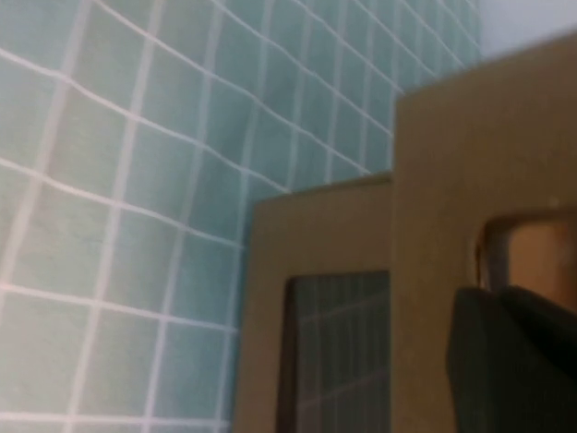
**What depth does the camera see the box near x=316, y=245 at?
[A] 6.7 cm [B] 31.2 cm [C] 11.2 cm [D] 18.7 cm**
B

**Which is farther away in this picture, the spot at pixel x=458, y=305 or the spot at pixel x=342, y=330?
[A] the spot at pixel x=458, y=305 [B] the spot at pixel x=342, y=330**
B

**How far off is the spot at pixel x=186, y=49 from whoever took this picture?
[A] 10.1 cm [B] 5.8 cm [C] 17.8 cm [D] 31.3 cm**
D

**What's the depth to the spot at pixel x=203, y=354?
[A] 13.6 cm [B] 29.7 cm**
B

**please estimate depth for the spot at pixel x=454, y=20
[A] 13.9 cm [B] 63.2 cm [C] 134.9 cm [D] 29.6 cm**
B

